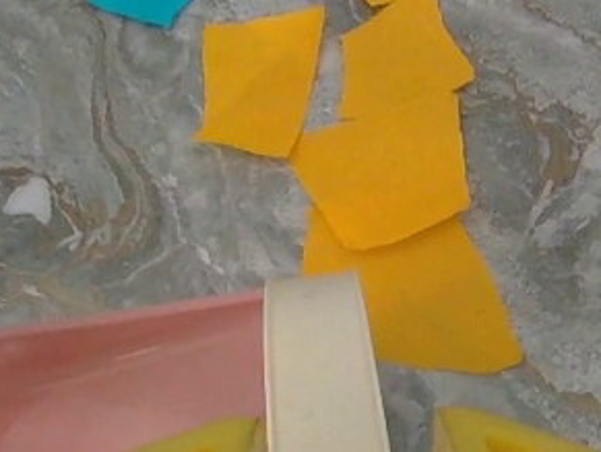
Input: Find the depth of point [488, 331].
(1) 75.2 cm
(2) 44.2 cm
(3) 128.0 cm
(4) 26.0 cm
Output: 4
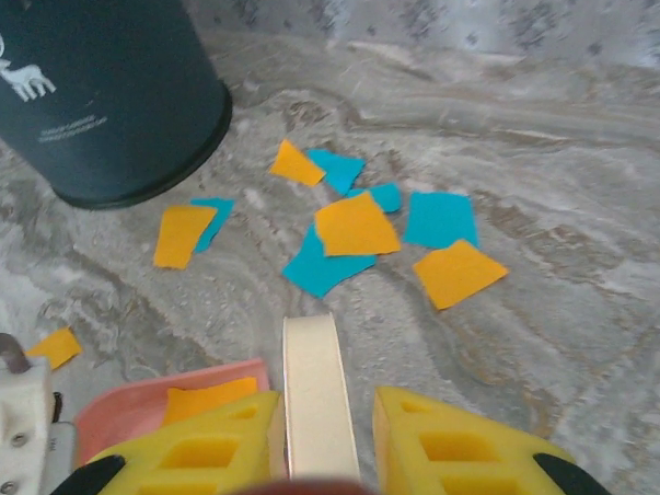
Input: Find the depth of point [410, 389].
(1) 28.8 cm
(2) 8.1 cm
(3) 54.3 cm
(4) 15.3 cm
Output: 1
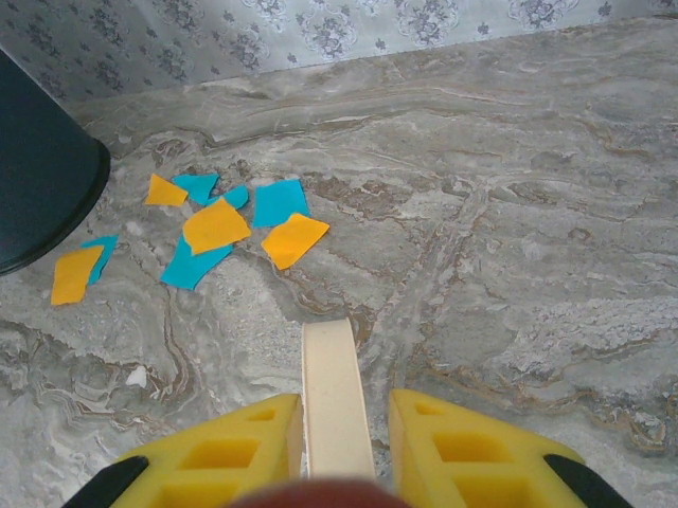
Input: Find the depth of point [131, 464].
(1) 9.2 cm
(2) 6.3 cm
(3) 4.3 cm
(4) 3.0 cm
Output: 2
